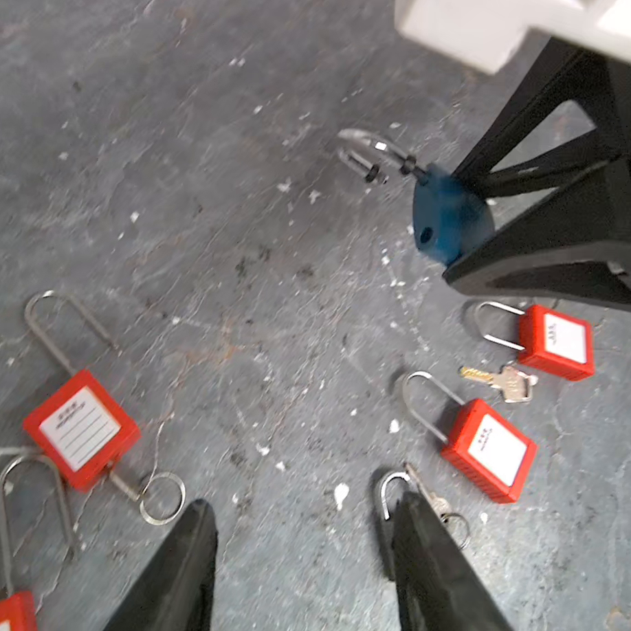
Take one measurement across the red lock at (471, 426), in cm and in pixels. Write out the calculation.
Physical span ≈ 4.2 cm
Endpoints: (445, 458), (489, 405)
Span in the image = sqrt((489 - 445)^2 + (458 - 405)^2) = 69 px
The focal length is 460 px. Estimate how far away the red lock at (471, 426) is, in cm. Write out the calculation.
Depth = focal length * physical span / span in the image = 460 * 4.2 / 69 = 28.0 cm
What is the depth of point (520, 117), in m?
0.16
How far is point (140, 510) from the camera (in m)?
0.25
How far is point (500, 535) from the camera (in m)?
0.28
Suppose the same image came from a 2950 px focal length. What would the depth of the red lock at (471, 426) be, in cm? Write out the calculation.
Depth = focal length * physical span / span in the image = 2950 * 4.2 / 69 = 179.6 cm
